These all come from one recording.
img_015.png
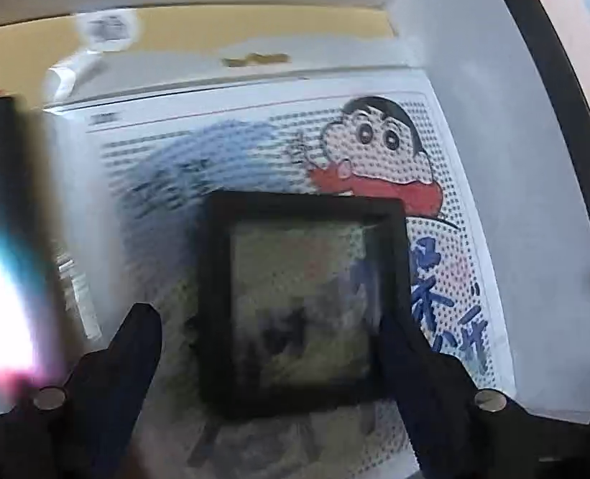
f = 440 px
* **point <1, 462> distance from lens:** 5.7 centimeters
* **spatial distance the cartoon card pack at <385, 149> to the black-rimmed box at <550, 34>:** 8.5 centimeters
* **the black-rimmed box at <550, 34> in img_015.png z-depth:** 13.6 centimeters
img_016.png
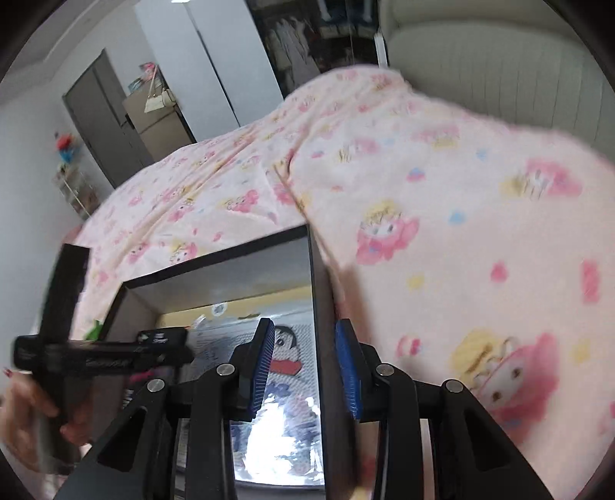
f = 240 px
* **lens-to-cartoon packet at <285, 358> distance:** 20.5 centimeters
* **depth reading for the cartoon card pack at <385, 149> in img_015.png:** 17.5 centimeters
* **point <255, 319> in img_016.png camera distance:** 25.7 centimeters
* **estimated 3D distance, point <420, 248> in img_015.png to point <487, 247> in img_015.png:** 4.2 centimeters
